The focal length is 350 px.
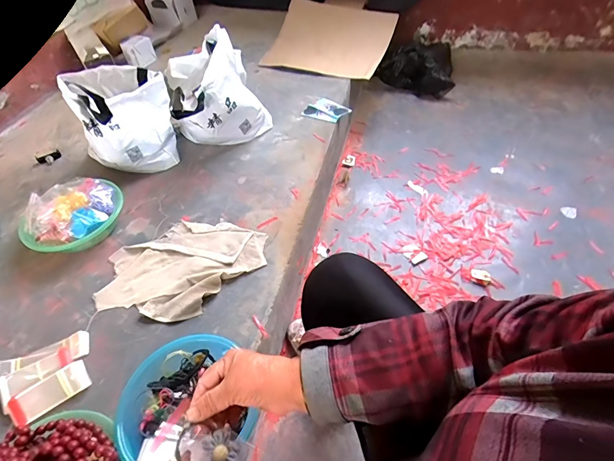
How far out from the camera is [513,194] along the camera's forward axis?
1.233m

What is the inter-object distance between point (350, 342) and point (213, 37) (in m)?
1.111

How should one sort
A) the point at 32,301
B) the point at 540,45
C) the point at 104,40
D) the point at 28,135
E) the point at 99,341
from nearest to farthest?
1. the point at 99,341
2. the point at 32,301
3. the point at 28,135
4. the point at 104,40
5. the point at 540,45

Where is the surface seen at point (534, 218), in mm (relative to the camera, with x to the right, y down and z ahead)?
(720, -39, 1120)

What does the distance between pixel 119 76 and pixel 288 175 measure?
633 millimetres

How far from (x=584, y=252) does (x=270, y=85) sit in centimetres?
121.9

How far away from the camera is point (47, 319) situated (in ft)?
2.546

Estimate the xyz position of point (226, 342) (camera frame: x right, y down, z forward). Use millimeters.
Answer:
(-144, 202, 638)

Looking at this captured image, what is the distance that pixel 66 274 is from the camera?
2.837ft

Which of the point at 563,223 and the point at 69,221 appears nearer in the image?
the point at 69,221

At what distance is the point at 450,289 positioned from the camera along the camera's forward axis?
0.966 m

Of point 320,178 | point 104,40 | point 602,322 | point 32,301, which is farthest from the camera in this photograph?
point 104,40

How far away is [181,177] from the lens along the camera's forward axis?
107.9cm

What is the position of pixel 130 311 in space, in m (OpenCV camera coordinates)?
(-0.385, 0.176, 0.774)

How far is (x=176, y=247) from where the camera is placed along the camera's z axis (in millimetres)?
883

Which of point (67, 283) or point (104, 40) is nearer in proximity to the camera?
point (67, 283)

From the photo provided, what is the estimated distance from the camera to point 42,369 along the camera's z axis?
67.5cm

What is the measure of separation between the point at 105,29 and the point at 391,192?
4.679 ft

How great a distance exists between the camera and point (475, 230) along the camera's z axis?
1.106 meters

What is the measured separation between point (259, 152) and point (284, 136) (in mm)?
119

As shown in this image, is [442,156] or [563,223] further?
[442,156]

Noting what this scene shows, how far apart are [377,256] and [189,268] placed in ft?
1.788

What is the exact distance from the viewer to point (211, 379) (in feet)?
1.274
